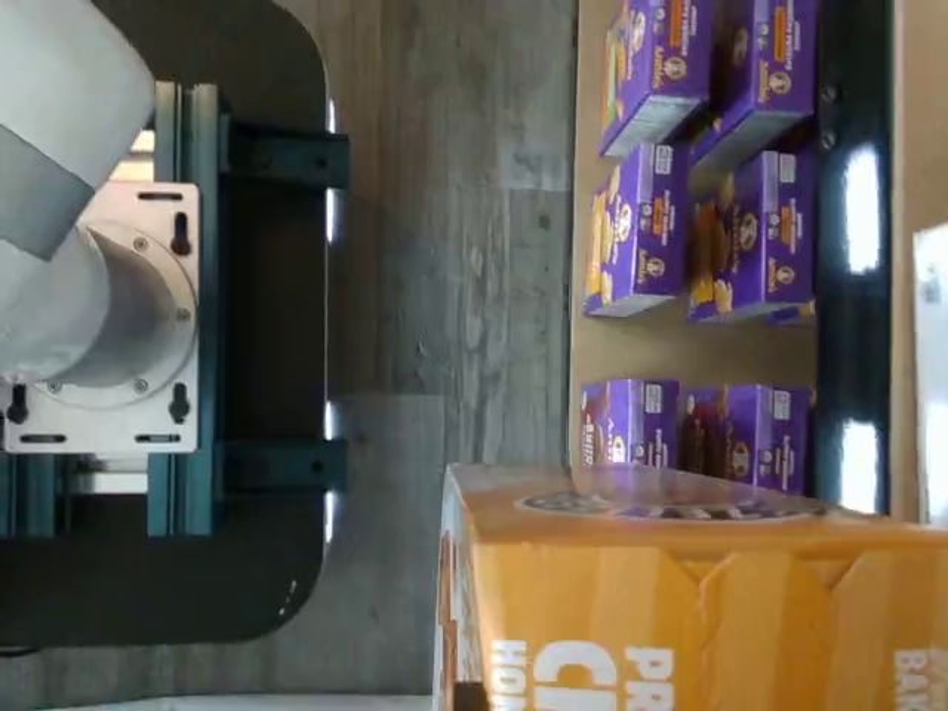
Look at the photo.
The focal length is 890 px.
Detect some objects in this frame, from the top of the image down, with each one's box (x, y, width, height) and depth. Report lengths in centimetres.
- purple snack box: [600, 0, 114, 157]; 81.1 cm
- purple snack box: [692, 0, 126, 173]; 82.1 cm
- purple snack box: [591, 144, 96, 173]; 80.3 cm
- purple snack box: [714, 151, 101, 170]; 81.3 cm
- purple snack box: [766, 301, 49, 25]; 90.8 cm
- purple snack box: [581, 379, 97, 88]; 81.0 cm
- purple snack box: [724, 385, 86, 110]; 80.5 cm

